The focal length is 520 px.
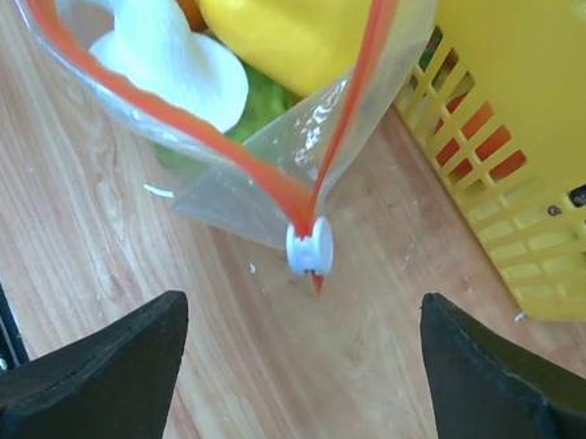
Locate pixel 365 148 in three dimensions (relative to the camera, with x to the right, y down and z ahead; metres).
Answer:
(0.050, -0.049, 0.360)

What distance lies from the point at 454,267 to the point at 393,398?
0.095 m

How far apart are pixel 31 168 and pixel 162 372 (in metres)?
0.253

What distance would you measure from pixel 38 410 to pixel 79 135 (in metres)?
0.299

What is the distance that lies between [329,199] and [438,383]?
0.228 m

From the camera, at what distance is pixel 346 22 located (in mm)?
217

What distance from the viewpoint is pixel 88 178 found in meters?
0.335

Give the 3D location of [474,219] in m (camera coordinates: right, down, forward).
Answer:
(0.118, 0.000, 0.330)

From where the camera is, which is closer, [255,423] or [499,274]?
[255,423]

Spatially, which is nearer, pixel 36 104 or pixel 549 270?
pixel 549 270

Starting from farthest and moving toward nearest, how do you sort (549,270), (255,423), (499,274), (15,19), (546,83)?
(15,19), (499,274), (255,423), (549,270), (546,83)

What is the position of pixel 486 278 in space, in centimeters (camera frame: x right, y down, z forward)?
(13.1, 4.0, 34.1)

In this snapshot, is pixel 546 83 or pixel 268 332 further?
pixel 268 332

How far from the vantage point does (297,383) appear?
0.311 m

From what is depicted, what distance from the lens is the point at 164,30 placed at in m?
0.200

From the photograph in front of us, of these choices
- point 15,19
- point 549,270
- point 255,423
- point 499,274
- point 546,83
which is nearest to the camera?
point 546,83

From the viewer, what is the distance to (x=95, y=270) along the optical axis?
320 millimetres

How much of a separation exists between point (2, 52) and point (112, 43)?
0.205 meters

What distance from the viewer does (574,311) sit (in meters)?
0.269

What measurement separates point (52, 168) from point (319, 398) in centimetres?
21.9

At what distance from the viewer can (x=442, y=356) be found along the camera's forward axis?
12.1 cm

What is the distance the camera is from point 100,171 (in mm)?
337

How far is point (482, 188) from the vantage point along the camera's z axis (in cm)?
30.7
